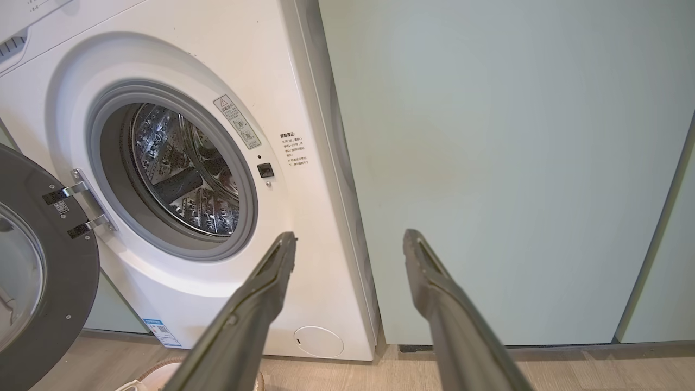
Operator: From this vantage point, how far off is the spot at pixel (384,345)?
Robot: Around 63.2 cm
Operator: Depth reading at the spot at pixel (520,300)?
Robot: Around 44.1 cm
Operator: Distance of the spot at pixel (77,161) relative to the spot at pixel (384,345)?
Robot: Around 75.1 cm
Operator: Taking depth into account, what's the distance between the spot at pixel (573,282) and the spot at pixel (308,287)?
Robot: Around 44.3 cm
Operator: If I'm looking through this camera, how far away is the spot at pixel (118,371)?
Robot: Around 73.1 cm
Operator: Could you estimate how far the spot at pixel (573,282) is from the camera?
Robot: Around 40.9 cm
